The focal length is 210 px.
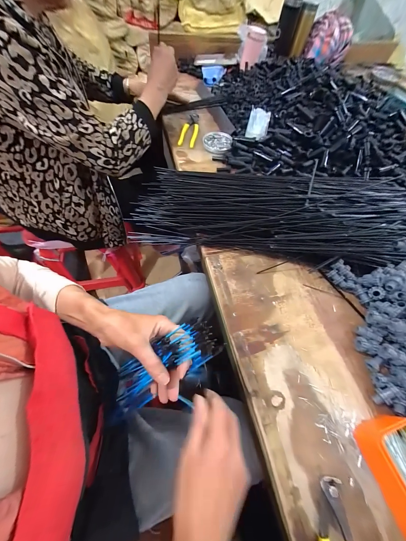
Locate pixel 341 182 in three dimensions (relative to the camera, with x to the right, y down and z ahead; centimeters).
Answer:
(34.0, -21.3, 51.8)

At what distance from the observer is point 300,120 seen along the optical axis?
60.9 centimetres

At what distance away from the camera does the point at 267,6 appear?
1.53 meters

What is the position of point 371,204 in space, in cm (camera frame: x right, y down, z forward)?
(35.7, -13.8, 44.7)

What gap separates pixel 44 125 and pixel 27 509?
23.21 inches

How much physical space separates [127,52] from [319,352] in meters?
2.17

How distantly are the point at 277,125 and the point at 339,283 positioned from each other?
51.5cm

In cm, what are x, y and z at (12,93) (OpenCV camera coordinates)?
(-35.4, -32.8, 39.3)

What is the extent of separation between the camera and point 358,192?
48.0 centimetres

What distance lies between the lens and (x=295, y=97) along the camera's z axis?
0.65 m

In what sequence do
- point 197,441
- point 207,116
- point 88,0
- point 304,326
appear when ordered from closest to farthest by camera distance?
point 197,441
point 304,326
point 207,116
point 88,0

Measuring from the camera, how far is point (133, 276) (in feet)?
3.56

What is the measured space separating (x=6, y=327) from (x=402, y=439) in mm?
533

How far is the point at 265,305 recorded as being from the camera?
39.9cm

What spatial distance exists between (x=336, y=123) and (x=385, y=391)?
0.66 metres

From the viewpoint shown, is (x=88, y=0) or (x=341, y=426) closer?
(x=341, y=426)

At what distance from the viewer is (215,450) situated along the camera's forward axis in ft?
0.77

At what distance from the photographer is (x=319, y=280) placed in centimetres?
43.4

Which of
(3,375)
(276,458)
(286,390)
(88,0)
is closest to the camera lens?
(3,375)

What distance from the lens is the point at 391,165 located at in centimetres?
56.4

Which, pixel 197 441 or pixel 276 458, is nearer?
pixel 197 441

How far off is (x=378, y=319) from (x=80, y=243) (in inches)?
32.72
